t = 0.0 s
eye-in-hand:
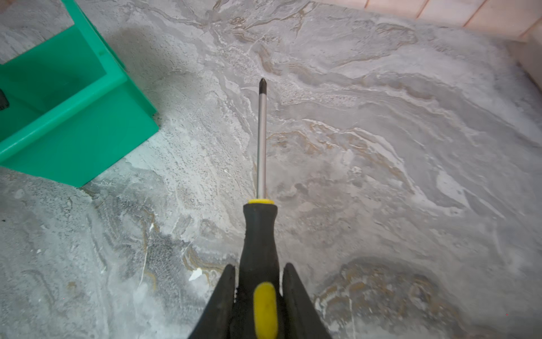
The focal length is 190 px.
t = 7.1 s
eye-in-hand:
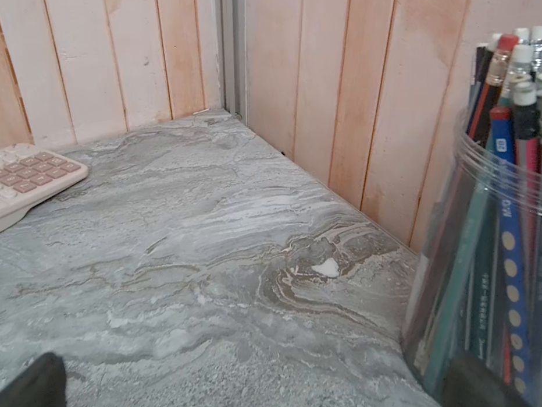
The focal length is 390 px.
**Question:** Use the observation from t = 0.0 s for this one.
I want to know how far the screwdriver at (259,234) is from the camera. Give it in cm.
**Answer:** 9.2cm, roughly.

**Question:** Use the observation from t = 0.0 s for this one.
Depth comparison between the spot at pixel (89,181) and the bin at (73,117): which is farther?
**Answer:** The spot at pixel (89,181).

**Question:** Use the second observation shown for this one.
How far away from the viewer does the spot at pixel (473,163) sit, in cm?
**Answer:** Approximately 17.4cm.

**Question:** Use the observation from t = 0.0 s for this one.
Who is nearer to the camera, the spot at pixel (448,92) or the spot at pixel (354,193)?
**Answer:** The spot at pixel (354,193) sits closer.

